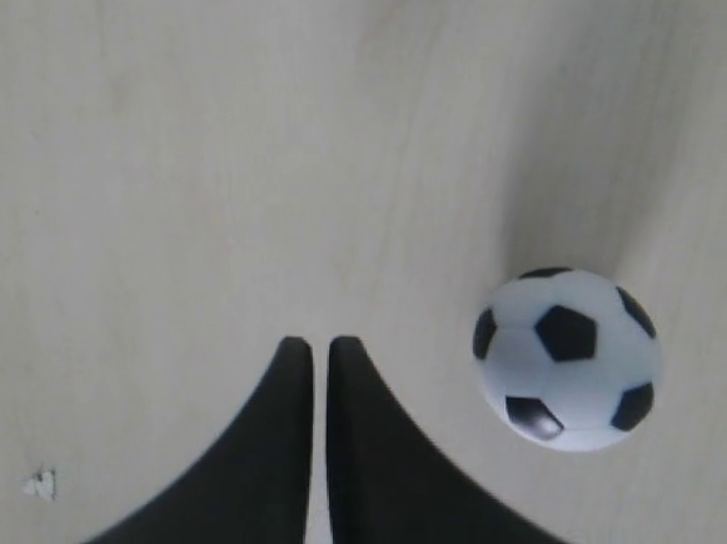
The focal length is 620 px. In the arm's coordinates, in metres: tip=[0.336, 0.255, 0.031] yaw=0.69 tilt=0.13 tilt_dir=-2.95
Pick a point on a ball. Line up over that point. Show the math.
Ball: pixel (567, 350)
Spot straight below the gripper: (335, 309)
Offset right in the image ≈ 0.045 m
Offset up in the image ≈ 0.011 m (measured in the arm's xy plane; from this camera angle, the point appears below the landing spot)
Image right, in the arm's axes = (cos(yaw), sin(yaw)) = (cos(0.69), sin(0.69)) = (0.771, 0.637)
Image up, in the arm's axes = (-sin(yaw), cos(yaw)) = (-0.637, 0.771)
Move = offset right × image right + offset up × image up = 0.045 × (0.771, 0.637) + 0.011 × (-0.637, 0.771) = (0.028, 0.037) m
Goal = tip + move = (0.336, 0.255) + (0.028, 0.037) = (0.364, 0.292) m
Distance to move = √(0.028² + 0.037²) = 0.046 m
Lined up before the move (within 0.02 m)? 0.046 ≥ 0.02, so no
